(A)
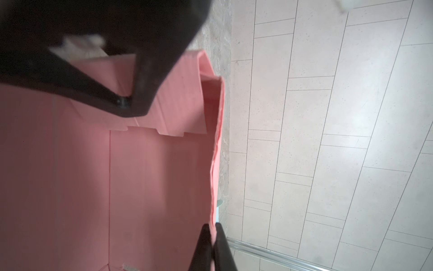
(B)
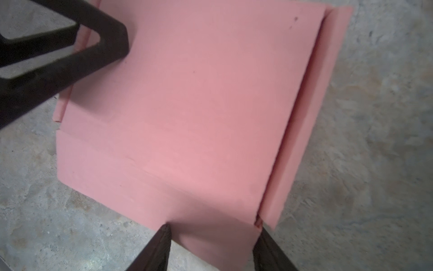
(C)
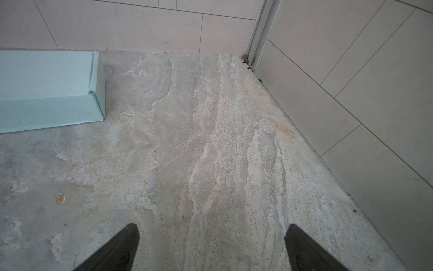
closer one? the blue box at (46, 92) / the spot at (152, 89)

The blue box at (46, 92).

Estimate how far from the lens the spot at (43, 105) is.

18.1 centimetres.

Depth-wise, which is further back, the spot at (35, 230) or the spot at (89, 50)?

The spot at (89, 50).

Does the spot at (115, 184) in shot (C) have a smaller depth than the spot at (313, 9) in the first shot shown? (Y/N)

Y.

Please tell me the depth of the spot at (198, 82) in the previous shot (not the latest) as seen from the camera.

8.2 centimetres.

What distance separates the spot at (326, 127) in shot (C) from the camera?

29.2 centimetres.

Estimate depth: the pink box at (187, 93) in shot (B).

8.3 centimetres.

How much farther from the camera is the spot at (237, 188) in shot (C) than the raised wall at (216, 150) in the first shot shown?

11.6 centimetres.

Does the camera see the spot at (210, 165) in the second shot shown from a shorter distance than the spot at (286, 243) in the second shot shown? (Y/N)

Y.

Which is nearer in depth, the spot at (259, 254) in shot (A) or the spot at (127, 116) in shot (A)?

The spot at (127, 116) in shot (A).

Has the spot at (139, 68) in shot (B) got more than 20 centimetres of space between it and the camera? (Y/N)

N.

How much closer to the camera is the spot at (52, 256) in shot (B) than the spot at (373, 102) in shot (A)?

31.2 centimetres.

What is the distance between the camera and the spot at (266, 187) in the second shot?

7.5 centimetres.

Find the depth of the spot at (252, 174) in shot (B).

7.4 centimetres.

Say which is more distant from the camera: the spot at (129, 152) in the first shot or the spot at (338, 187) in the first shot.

The spot at (338, 187) in the first shot.

